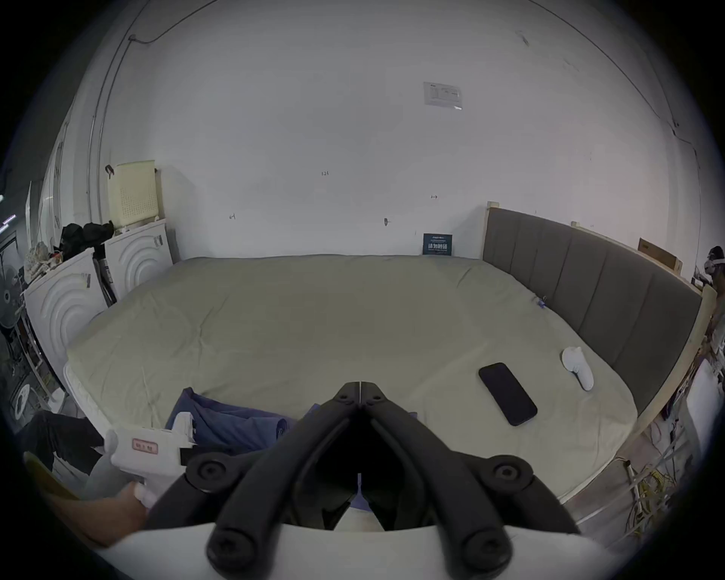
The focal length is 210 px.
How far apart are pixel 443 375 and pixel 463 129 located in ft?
4.200

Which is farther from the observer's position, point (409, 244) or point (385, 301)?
point (409, 244)

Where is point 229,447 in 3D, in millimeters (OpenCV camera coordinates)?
(-185, 218, 206)

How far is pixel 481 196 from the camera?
1074mm

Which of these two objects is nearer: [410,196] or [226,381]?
[226,381]

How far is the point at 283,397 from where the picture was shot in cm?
35.5

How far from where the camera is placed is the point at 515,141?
88.9 cm

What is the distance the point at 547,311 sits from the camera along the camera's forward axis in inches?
20.69

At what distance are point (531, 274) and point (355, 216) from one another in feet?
3.082

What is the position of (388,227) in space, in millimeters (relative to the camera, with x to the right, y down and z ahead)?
(150, -365, 1197)

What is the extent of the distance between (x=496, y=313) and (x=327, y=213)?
100.6 cm

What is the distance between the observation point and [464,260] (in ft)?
3.552

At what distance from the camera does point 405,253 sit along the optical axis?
1256mm

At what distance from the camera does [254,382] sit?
0.378 m

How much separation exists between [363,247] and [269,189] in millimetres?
675

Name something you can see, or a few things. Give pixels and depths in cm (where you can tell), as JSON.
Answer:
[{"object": "grey padded headboard", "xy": [587, 297]}, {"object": "black phone", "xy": [507, 398], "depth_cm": 32.6}, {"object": "shirt", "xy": [235, 422], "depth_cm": 23.2}]

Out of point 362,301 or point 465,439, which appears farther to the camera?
point 362,301

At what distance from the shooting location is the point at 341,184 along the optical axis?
1105 mm
